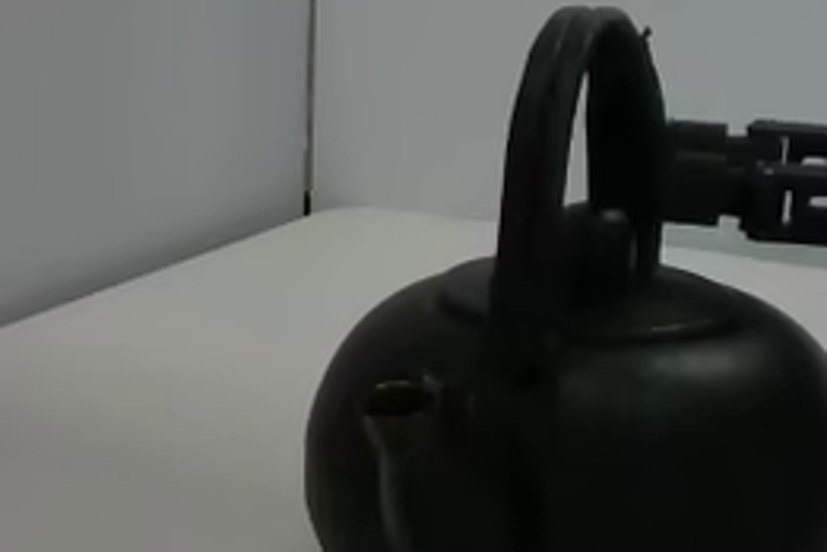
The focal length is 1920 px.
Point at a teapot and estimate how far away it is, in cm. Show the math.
Location: (590, 461)
Edges: (321, 540), (744, 295)
Size in the image = sqrt((744 - 321)**2 + (540 - 295)**2) = 489 px
True size ~ 11.4 cm
Distance from the camera = focal length * true size / size in the image = 1920 * 11.4 / 489 = 44.8 cm
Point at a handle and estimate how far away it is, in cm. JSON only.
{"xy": [590, 49], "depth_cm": 43.7}
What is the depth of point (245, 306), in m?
0.791
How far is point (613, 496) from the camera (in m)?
0.410
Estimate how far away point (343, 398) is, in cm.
45.7
